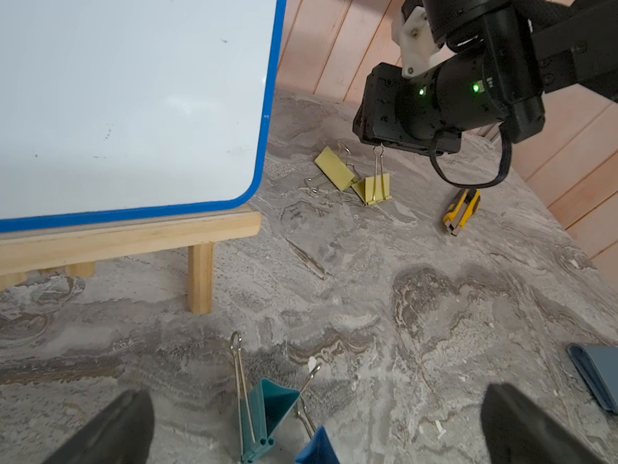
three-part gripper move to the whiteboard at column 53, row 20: left: 0.103 metres; up: 0.084 metres; forward: 0.089 metres
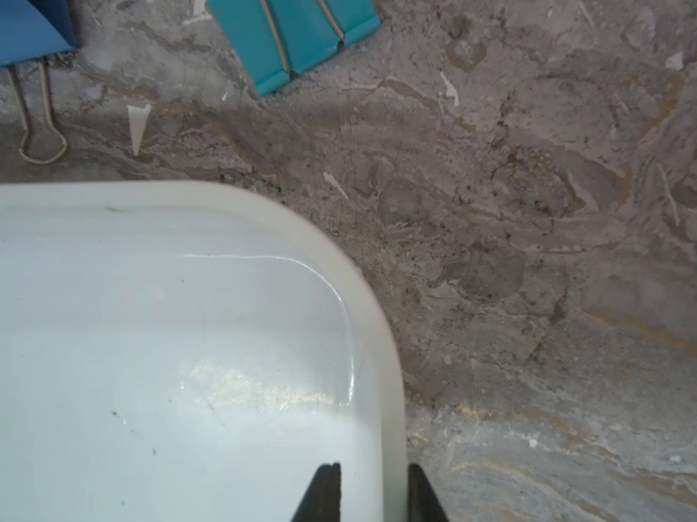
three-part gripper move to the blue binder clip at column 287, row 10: left: 0.031 metres; up: 0.110 metres; forward: 0.087 metres
